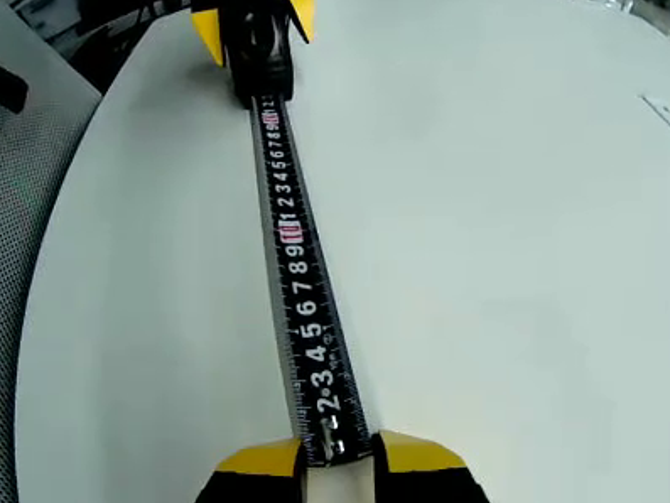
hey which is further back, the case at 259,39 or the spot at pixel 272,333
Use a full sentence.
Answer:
Comparing how far the case at 259,39 and the spot at pixel 272,333 are from the camera, the farther is the case at 259,39.
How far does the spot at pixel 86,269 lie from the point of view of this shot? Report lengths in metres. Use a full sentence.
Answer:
The spot at pixel 86,269 is at a depth of 0.178 m.
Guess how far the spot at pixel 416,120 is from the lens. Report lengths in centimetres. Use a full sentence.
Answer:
In camera coordinates, the spot at pixel 416,120 has a depth of 22.7 cm.
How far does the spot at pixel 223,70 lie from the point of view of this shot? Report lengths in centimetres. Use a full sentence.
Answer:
The z-distance from the camera to the spot at pixel 223,70 is 29.3 cm.
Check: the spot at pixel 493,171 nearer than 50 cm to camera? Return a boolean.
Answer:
True
